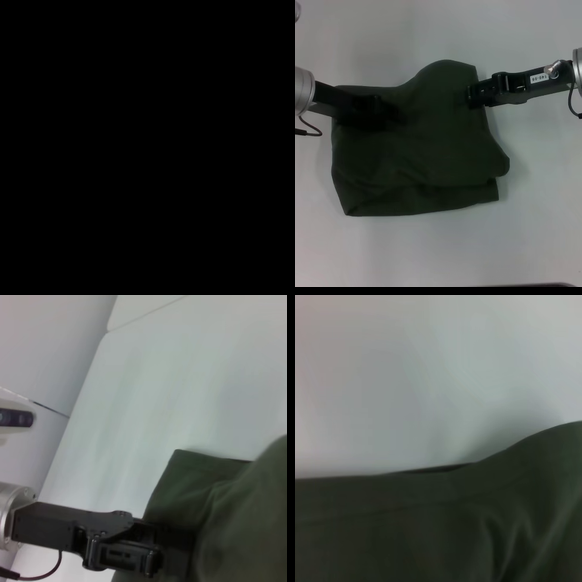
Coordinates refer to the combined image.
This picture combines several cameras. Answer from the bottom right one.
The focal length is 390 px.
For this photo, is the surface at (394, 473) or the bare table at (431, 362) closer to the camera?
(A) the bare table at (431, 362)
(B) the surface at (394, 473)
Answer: B
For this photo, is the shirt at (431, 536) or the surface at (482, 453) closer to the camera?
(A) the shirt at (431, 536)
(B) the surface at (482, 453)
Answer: A
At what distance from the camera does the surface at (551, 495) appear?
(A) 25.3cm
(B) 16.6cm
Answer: A
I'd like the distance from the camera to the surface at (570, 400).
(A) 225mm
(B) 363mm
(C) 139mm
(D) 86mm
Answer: B
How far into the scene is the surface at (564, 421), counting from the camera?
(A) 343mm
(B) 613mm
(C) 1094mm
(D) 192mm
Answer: A
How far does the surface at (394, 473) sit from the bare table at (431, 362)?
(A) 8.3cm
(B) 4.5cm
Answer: A
